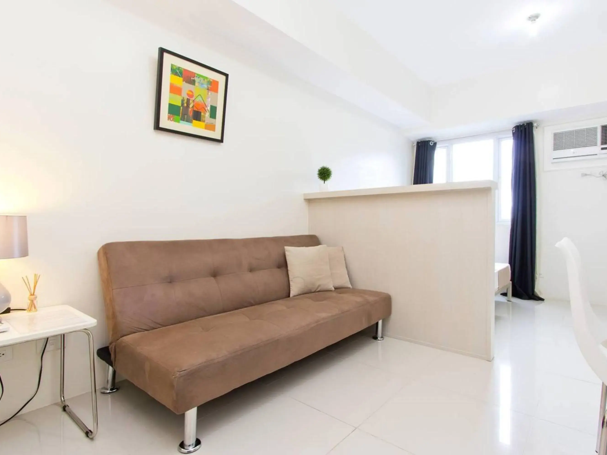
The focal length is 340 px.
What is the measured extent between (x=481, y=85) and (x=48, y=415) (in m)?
5.18

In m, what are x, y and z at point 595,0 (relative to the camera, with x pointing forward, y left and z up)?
(2.78, -2.46, 1.91)

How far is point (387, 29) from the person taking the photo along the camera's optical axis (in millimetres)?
3296

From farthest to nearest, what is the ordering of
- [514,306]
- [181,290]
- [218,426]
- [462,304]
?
[514,306] > [462,304] > [181,290] > [218,426]

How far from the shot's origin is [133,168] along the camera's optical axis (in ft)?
7.01

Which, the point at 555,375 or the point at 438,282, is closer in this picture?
the point at 555,375

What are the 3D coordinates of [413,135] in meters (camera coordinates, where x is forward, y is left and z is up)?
(5.10, -1.68, 1.41)

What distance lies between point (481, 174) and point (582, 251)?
1.61 metres

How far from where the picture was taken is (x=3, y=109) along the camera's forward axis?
1678 mm

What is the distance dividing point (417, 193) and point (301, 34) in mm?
1550

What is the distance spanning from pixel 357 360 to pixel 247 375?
101 cm

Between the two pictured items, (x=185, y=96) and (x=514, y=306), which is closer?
(x=185, y=96)

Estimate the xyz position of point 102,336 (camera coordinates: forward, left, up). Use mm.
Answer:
(2007, 1165, -636)

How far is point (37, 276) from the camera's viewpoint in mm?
1712

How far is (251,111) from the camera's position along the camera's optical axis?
2.85 metres

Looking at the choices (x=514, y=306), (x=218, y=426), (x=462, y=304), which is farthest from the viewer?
(x=514, y=306)

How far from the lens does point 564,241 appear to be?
1.18m

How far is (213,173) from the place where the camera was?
257 centimetres

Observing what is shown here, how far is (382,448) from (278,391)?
703 millimetres

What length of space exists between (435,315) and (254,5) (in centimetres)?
257

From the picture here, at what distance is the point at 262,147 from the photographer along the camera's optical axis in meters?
2.94

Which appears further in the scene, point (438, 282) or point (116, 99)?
point (438, 282)

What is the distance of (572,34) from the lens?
10.8ft
